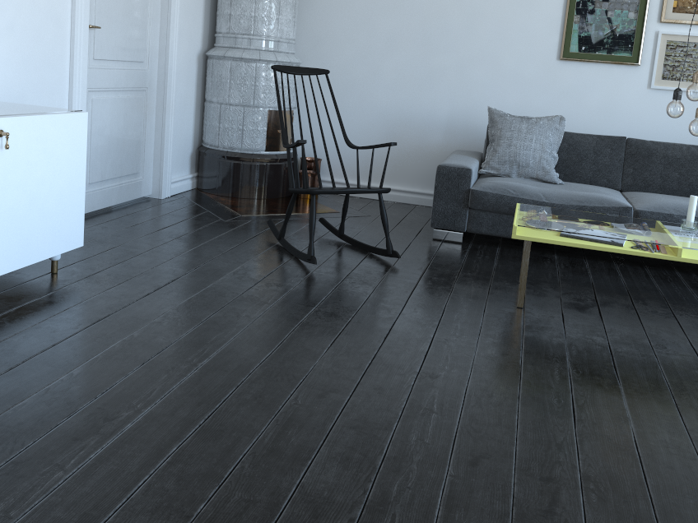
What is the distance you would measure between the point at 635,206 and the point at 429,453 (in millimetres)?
2787

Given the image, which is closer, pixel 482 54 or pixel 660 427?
pixel 660 427

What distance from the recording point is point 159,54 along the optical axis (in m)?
4.82

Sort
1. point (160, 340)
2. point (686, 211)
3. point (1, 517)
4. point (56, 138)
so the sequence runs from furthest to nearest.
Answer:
1. point (686, 211)
2. point (56, 138)
3. point (160, 340)
4. point (1, 517)

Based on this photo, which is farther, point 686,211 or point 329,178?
point 329,178

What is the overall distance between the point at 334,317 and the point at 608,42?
10.9 feet

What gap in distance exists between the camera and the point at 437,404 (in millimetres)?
2359

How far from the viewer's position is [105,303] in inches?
117

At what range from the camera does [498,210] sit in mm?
4392

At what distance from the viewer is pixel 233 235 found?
424 cm

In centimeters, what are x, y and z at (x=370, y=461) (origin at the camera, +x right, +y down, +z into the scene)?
(6, 53, 201)

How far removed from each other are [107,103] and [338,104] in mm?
1944

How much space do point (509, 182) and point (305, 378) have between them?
2.54 m

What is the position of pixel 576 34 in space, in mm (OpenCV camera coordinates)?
(1660, -1646, 5112)

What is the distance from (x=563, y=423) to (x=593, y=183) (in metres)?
2.97

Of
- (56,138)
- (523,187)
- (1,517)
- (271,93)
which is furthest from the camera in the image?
(271,93)

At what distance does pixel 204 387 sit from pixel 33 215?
3.85 ft

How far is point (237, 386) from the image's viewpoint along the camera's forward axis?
2.37 m

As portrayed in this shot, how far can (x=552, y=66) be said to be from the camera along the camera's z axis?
5208mm

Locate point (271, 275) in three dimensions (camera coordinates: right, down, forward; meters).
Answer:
(-0.38, 0.06, 3.55)

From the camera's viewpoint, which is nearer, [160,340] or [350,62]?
[160,340]

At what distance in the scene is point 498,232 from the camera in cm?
445

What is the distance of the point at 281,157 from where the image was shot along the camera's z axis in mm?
5374
